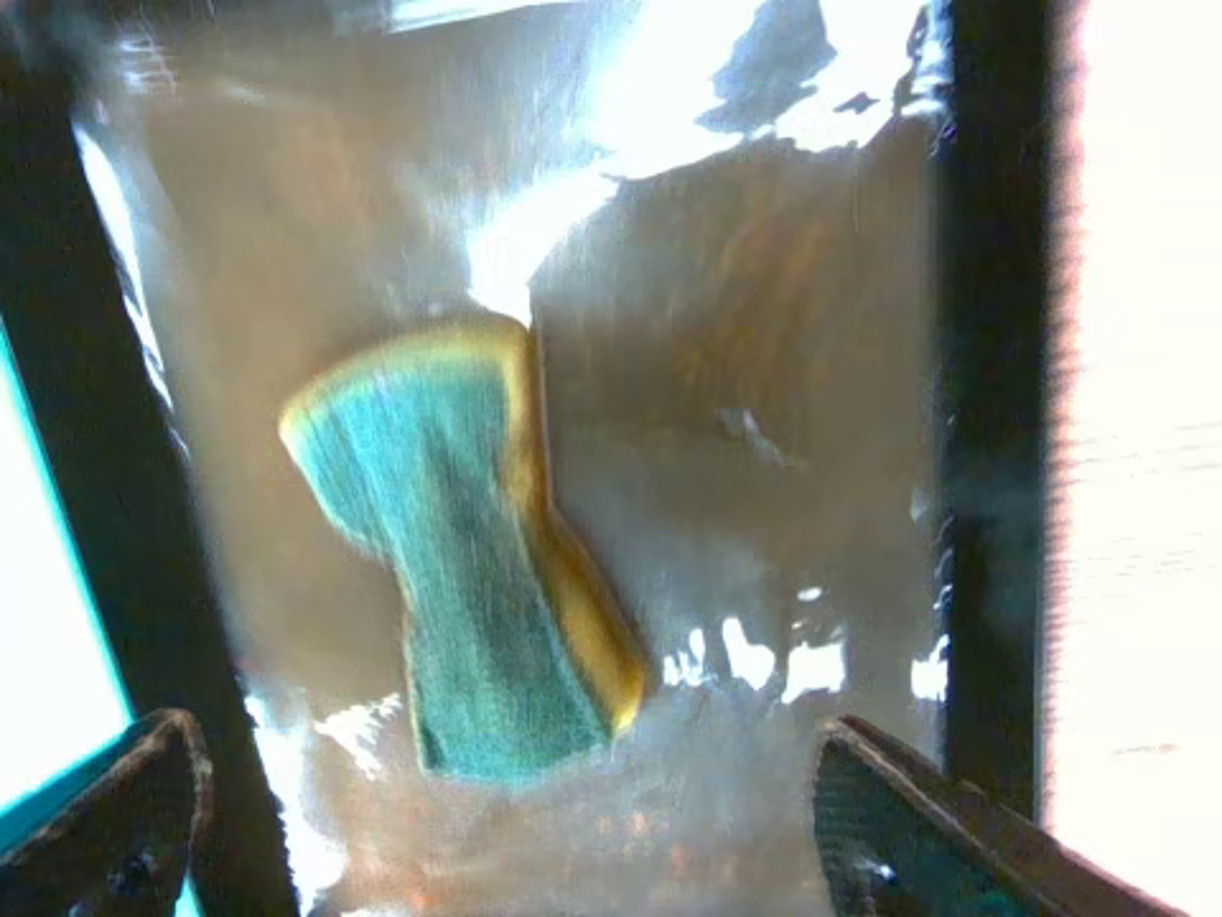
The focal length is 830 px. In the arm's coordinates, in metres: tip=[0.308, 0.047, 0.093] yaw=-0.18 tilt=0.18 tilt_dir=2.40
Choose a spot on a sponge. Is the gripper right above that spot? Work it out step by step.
Sponge: at (456, 574)
Spot straight below the gripper: (570, 466)
Offset right in the picture ~ -0.021 m
Offset up in the picture ~ -0.016 m
Picture right, in the arm's axes = (cos(yaw), sin(yaw)) = (cos(-0.18), sin(-0.18)) = (0.984, -0.179)
Picture up, in the arm's axes = (-sin(yaw), cos(yaw)) = (0.179, 0.984)
Move = offset right * picture right + offset up * picture up = -0.021 * (0.984, -0.179) + (-0.016) * (0.179, 0.984) = (-0.024, -0.012) m
Target = tip + move = (0.308, 0.047) + (-0.024, -0.012) = (0.284, 0.035) m
Length of the move = sqrt((-0.024)**2 + (-0.012)**2) = 0.027 m
Lined up (within 0.02 m)? 0.027 >= 0.02, so no
